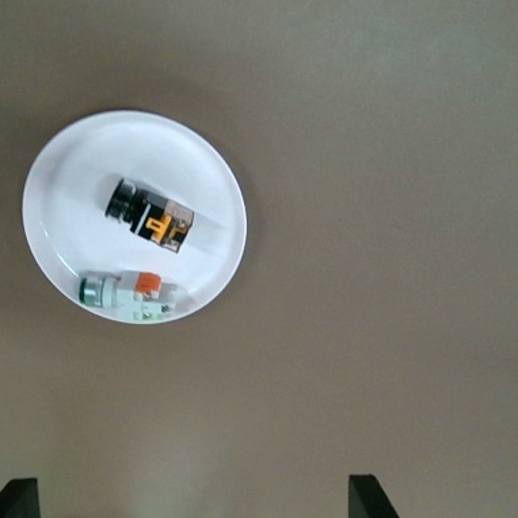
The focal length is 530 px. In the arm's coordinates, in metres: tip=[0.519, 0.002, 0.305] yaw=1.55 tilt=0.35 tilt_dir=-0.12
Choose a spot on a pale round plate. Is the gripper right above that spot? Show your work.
Pale round plate: pixel (141, 147)
Going straight down, the gripper lands at: (224, 203)
Offset right in the picture ≈ -0.065 m
Offset up in the picture ≈ 0.046 m
Picture right, in the arm's axes = (cos(yaw), sin(yaw)) = (cos(1.55), sin(1.55)) = (0.021, 1.000)
Picture up, in the arm's axes = (-sin(yaw), cos(yaw)) = (-1.000, 0.021)
Move = offset right × picture right + offset up × picture up = -0.065 × (0.021, 1.000) + 0.046 × (-1.000, 0.021) = (-0.047, -0.064) m
Goal = tip + move = (0.519, 0.002) + (-0.047, -0.064) = (0.472, -0.062) m
Length of the move = √((-0.047)² + (-0.064)²) = 0.079 m
Lined up (within 0.02 m)? 0.079 ≥ 0.02, so no
